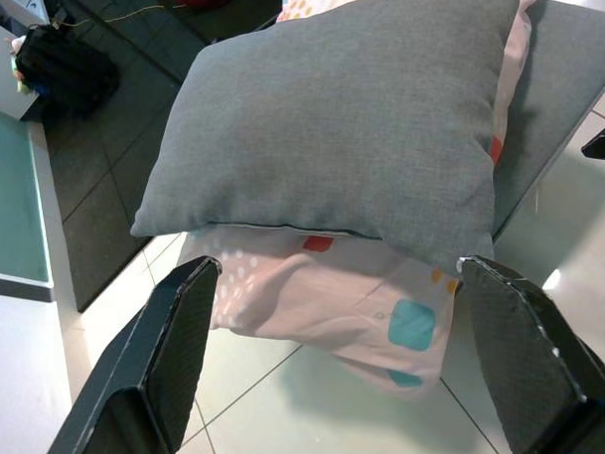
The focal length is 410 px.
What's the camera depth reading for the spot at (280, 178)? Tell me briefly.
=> About 358 mm from the camera.
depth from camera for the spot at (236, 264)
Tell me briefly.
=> Roughly 467 mm from the viewpoint.
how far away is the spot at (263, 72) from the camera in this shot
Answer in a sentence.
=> It's about 382 mm away.
